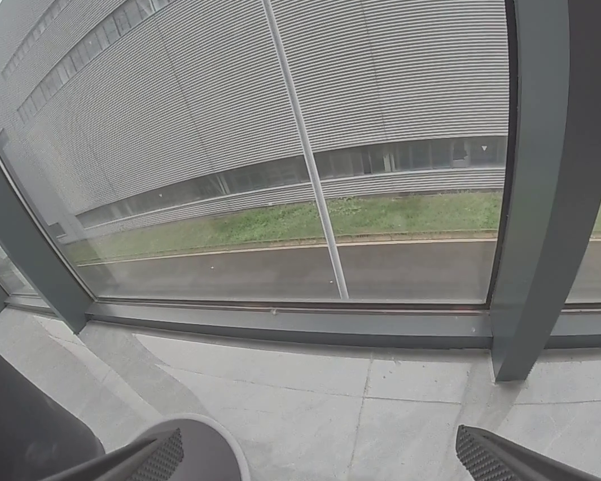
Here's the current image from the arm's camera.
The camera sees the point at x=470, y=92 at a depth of 0.374m.
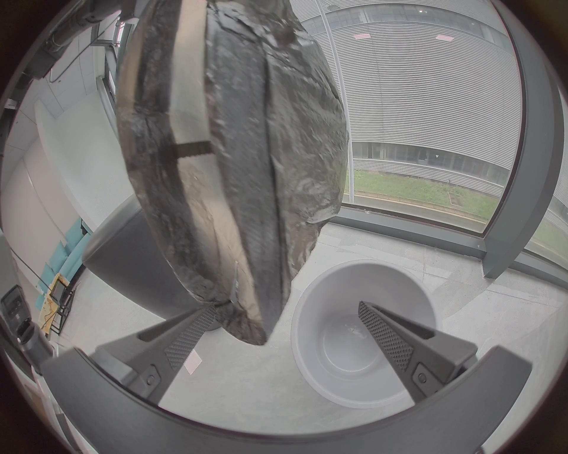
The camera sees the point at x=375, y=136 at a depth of 0.411m.
